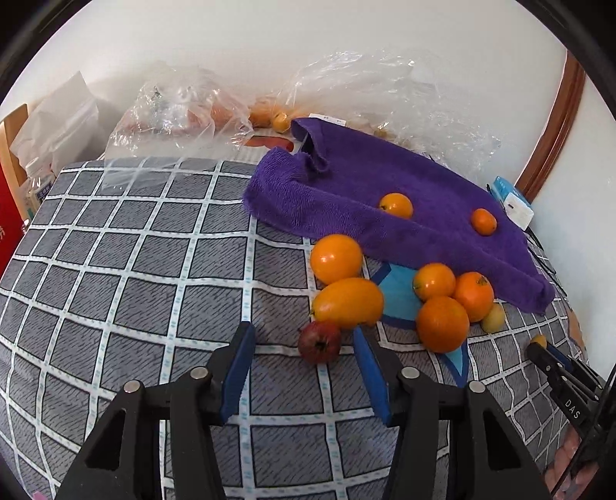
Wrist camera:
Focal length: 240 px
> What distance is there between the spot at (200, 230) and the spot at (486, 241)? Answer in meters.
approx. 0.333 m
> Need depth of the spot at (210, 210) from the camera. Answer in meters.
approx. 0.174 m
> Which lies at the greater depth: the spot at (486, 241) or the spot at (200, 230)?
the spot at (486, 241)
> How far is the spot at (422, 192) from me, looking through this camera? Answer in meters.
approx. 0.280 m
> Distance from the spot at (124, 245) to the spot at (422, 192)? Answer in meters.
approx. 0.335 m
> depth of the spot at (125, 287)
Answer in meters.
approx. 0.117 m
